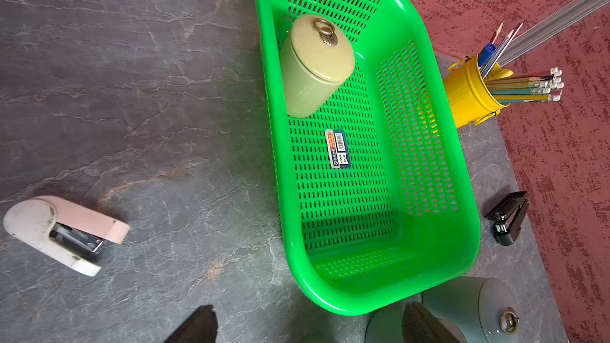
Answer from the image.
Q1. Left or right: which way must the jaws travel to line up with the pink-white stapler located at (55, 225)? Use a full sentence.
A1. To bring the tool in line with the pink-white stapler located at (55, 225), nudge it left.

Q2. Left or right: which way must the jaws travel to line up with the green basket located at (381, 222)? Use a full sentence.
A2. To bring the tool in line with the green basket located at (381, 222), nudge it right.

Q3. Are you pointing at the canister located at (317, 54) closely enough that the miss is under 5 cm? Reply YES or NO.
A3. NO

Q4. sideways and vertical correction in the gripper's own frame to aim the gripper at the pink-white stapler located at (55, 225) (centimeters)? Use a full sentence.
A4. To center the pink-white stapler located at (55, 225) on the tool axis, the gripper moves 19.1 cm to the left and 2.1 cm down.

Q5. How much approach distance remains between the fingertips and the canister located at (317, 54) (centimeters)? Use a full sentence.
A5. Measured along the approach axis, the fingertips are short of the canister located at (317, 54) by 21.1 cm.

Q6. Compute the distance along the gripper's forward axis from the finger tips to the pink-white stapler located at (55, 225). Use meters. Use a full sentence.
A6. The fingertips would come level with the pink-white stapler located at (55, 225) after a forward move of 0.084 m.

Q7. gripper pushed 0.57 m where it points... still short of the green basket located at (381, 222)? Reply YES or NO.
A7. NO

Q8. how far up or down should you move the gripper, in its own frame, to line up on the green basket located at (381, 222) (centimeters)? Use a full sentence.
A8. For the arm to point straight at the green basket located at (381, 222), its up/down shift in the gripper's own frame is 12.5 cm down.

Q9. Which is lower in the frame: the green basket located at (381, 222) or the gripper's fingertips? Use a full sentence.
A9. In the frame, the gripper's fingertips appear lower than the green basket located at (381, 222).

